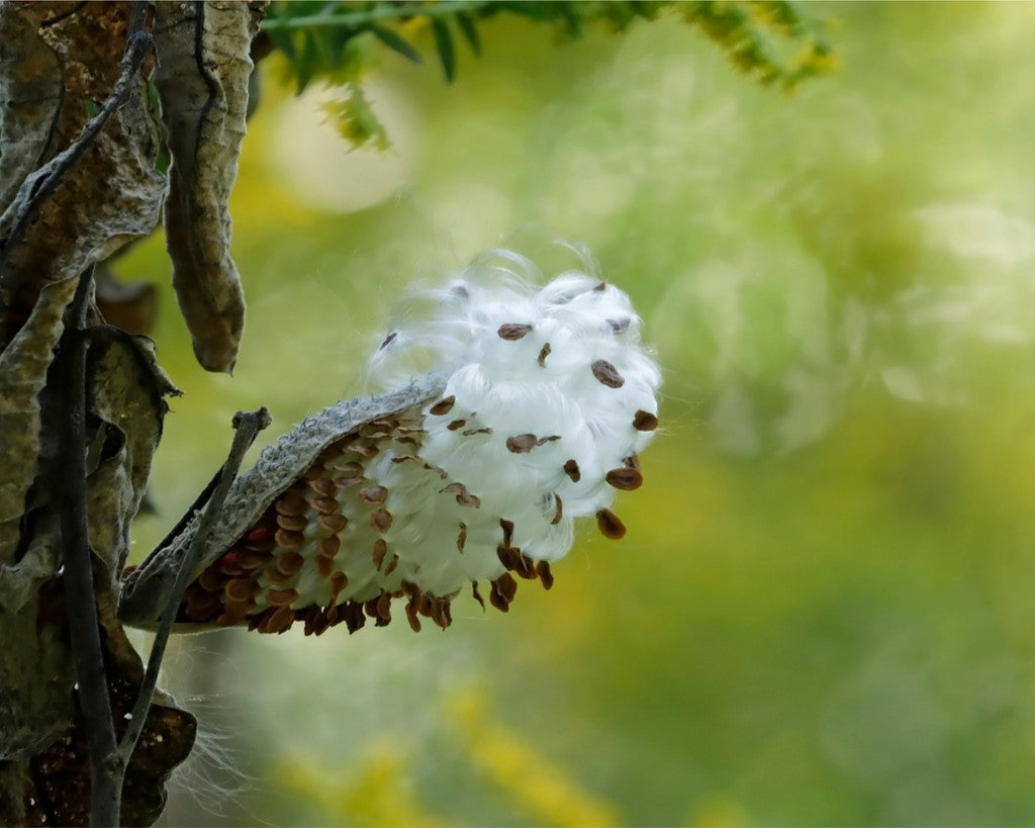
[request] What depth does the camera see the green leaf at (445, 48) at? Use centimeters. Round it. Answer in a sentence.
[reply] The camera sees the green leaf at (445, 48) at a depth of 52 centimeters.
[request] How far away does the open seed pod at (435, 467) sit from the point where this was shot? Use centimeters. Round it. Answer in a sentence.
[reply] The distance from the camera to the open seed pod at (435, 467) is 32 centimeters.
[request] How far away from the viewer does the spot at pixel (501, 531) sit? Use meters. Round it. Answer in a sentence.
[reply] The distance from the camera to the spot at pixel (501, 531) is 0.33 meters.
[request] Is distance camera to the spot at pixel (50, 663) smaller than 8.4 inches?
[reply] No.
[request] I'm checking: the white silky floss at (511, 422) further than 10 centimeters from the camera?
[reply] Yes.
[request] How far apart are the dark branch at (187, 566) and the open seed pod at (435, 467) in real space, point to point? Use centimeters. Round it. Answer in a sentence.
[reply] The open seed pod at (435, 467) lies at a distance from the dark branch at (187, 566) of about 5 centimeters.
